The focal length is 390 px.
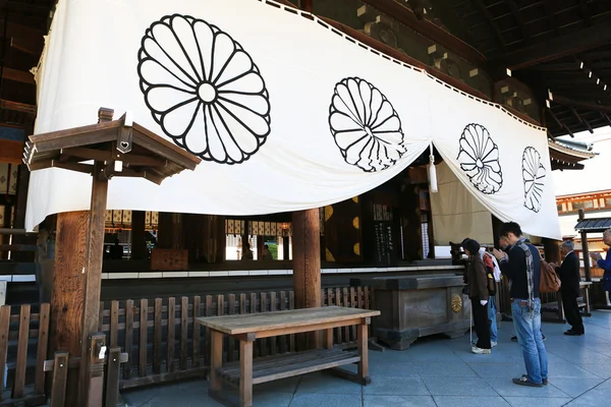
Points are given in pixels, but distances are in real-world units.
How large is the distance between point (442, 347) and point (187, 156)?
15.8ft

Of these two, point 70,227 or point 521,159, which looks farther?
point 521,159

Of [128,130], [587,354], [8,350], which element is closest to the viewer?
[128,130]

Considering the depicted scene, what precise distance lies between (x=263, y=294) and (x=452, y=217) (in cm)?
637

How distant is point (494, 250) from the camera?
213 inches

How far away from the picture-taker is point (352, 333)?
586 centimetres

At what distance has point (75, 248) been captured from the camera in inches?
128

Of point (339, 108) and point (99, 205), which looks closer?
point (99, 205)

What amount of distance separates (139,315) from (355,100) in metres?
3.75

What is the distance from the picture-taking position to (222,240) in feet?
30.8

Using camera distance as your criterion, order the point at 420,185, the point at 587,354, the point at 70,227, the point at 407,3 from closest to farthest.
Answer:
the point at 70,227 < the point at 587,354 < the point at 407,3 < the point at 420,185

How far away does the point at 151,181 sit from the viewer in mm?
3344

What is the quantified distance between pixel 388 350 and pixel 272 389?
2272 mm

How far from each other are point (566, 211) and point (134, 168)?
23096mm

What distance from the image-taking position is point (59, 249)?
3.27 metres

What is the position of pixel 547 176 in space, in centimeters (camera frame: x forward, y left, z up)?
(837, -525, 59)

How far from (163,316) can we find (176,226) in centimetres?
556

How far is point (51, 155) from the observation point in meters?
2.79

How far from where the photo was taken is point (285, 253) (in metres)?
11.2

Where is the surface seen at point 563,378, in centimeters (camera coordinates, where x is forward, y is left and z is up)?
(427, -286, -193)

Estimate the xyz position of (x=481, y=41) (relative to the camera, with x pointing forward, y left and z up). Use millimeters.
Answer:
(8273, -3773, 3488)

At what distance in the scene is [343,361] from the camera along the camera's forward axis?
399 centimetres

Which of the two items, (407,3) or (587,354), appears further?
(407,3)
